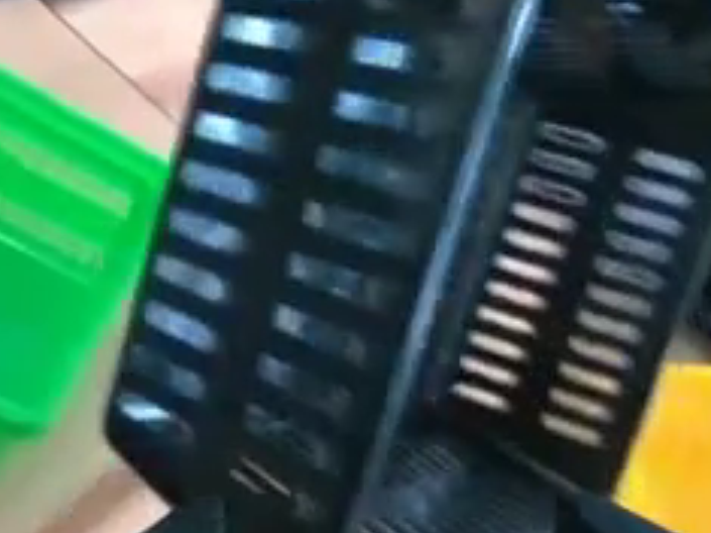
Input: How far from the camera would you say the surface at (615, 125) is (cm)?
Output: Depth: 19.7 cm.
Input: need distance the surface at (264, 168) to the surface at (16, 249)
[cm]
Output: Straight line: 23.5 cm.
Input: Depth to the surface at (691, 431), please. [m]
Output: About 0.507 m from the camera.
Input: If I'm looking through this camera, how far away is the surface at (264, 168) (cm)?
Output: Roughly 12.7 cm from the viewpoint.
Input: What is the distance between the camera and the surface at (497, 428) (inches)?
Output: 7.9 in or so.
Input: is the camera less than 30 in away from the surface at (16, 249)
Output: Yes
